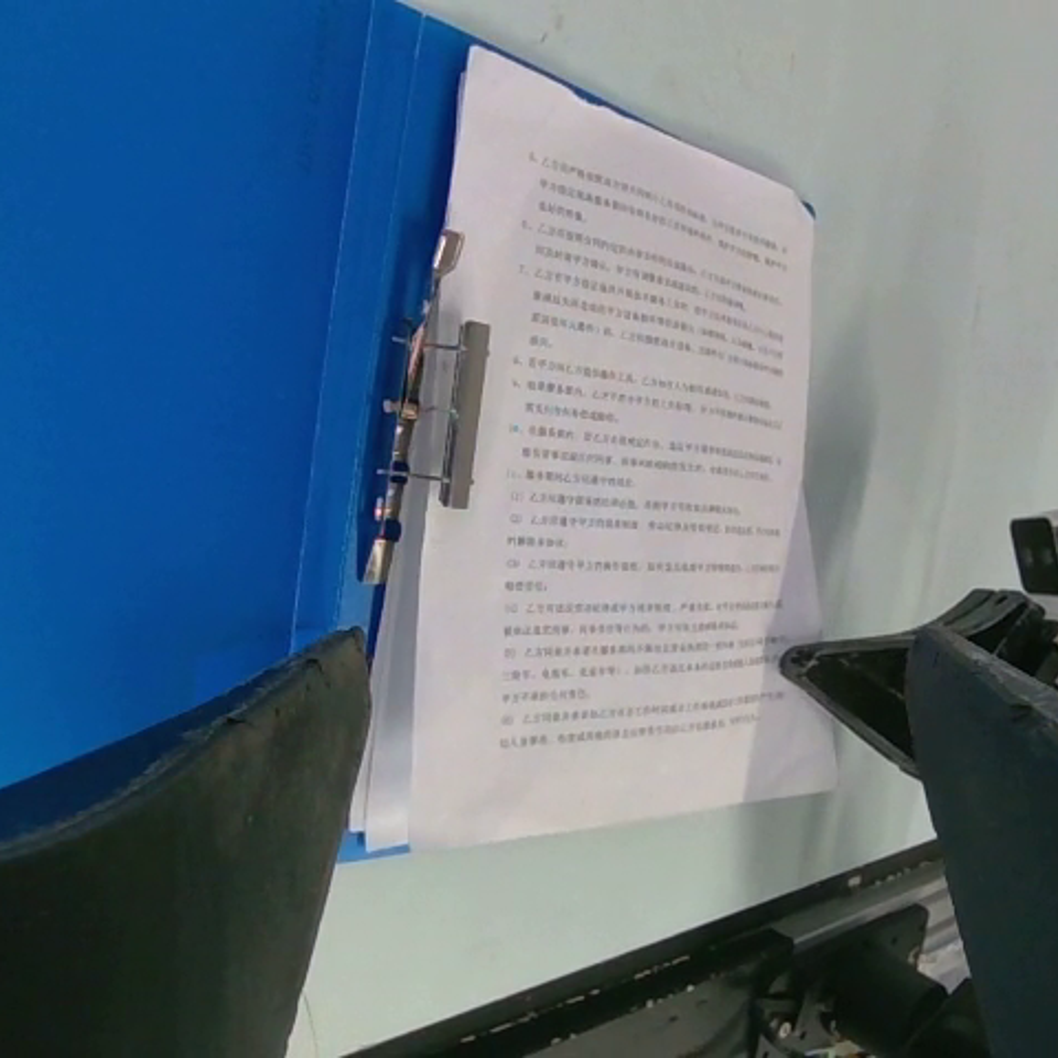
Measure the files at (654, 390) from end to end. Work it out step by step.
True size ≈ 32.2 cm
Edges: (588, 829), (692, 147)
Size in the image = √((692 − 588)² + (829 − 147)²) = 690 px
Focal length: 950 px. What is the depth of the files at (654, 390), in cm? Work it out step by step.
Distance = focal length × true size / size in the image = 950 × 32.2 / 690 = 44.3 cm
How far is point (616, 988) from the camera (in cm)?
50.5
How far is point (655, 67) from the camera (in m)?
0.410
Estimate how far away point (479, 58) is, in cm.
34.7
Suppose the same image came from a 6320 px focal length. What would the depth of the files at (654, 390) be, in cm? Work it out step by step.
Distance = focal length × true size / size in the image = 6320 × 32.2 / 690 = 294.9 cm
